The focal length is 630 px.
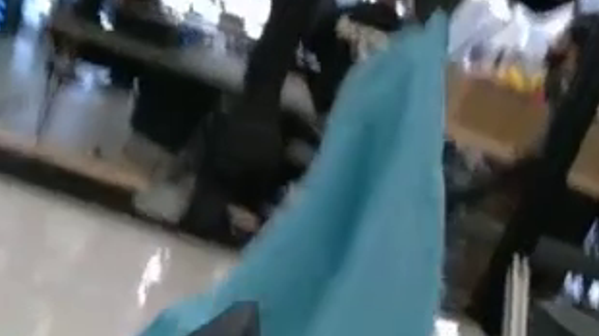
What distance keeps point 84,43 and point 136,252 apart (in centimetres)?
56.0

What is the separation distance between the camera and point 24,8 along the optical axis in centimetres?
414.4

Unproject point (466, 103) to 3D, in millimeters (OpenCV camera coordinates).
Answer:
(441, -169, 1644)

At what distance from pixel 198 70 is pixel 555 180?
614mm

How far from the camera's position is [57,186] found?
0.708 metres

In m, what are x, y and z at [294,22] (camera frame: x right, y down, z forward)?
(-0.004, -0.148, 0.661)

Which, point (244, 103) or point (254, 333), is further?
point (244, 103)

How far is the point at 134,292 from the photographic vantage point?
0.539 meters

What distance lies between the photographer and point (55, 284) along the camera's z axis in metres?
0.510

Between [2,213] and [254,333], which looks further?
[2,213]

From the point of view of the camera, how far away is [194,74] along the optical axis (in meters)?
1.064

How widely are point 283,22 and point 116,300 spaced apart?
32.3cm

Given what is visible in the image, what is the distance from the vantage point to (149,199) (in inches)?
28.23

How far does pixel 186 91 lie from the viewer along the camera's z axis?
1.067 meters

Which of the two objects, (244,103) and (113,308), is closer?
(113,308)

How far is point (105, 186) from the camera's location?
0.726 metres

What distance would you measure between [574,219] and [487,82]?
47.8 centimetres
